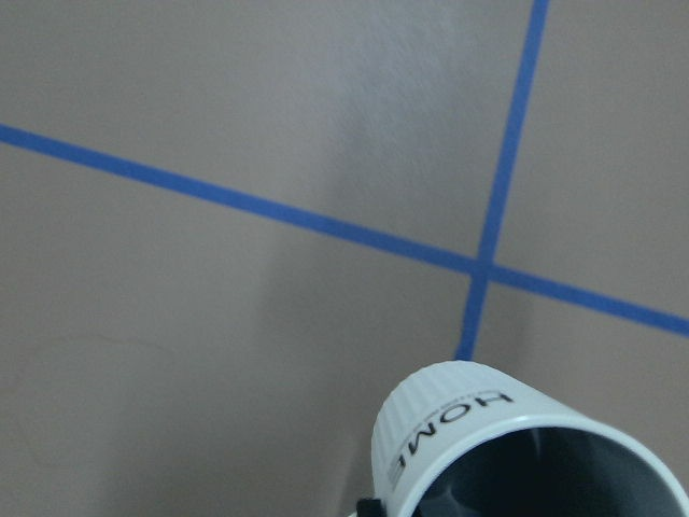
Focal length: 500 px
camera depth of pixel (168, 431) = 260mm.
estimated 3D distance, pixel (538, 292) to pixel (561, 98) = 120mm.
pixel (264, 320)–pixel (23, 171) distance = 159mm.
depth at pixel (264, 320) = 272mm.
camera range to pixel (649, 365) = 280mm.
pixel (538, 292) distance from viewpoint = 283mm.
pixel (320, 43) depth from viewpoint = 299mm.
